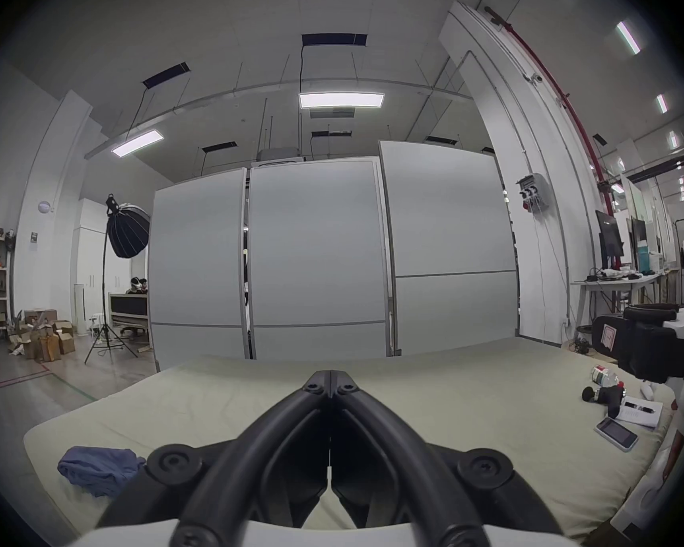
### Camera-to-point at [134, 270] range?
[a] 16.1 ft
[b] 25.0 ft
[a] 16.1 ft

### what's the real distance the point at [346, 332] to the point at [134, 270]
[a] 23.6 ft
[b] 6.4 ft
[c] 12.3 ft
[a] 23.6 ft

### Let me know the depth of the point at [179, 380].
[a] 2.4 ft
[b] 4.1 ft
[a] 2.4 ft

